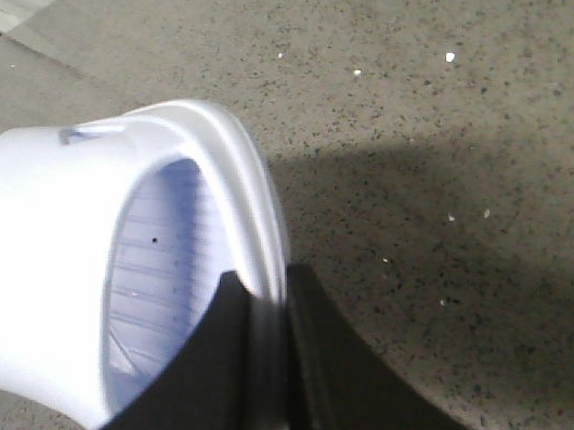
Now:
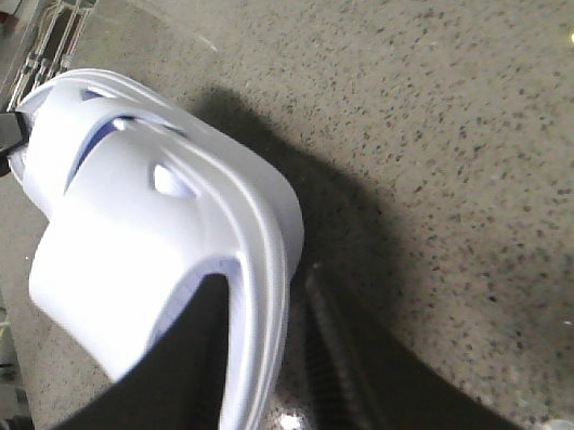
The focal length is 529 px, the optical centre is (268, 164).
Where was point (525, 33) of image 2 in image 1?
[328, 77]
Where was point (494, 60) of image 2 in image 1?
[314, 97]
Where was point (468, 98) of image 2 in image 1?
[305, 123]
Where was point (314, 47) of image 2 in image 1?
hidden
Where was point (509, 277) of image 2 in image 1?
[355, 215]
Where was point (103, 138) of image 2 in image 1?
moved
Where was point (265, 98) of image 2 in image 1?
hidden
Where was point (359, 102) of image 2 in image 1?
hidden
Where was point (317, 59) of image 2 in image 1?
hidden
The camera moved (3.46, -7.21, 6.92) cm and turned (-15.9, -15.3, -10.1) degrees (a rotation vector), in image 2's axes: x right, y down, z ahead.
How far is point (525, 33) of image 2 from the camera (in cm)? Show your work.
Same point in image 1: (328, 77)
Lens distortion: small
Without the rotation = (328, 77) rotated by (15.9, 15.3, 10.1) degrees = (524, -71)
Disparity in y = -71 - 33 = -104 px
Pixels from centre = -71 - 164 = -235 px
Depth = (focal length * move down - pixels from centre * move ahead) / disparity = (529 * (-7.21) - (-235) * 6.92) / (-104) = (-3814.09 - (-1626.2)) / (-104) = -2187.89 / (-104) = 21.0 cm
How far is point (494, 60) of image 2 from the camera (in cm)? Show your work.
Same point in image 1: (314, 97)
Lens distortion: small
Without the rotation = (314, 97) rotated by (15.9, 15.3, 10.1) degrees = (501, -48)
Disparity in y = -48 - 60 = -108 px
Pixels from centre = -48 - 164 = -212 px
Depth = (focal length * move down - pixels from centre * move ahead) / disparity = (529 * (-7.21) - (-212) * 6.92) / (-108) = (-3814.09 - (-1467.04)) / (-108) = -2347.05 / (-108) = 21.7 cm
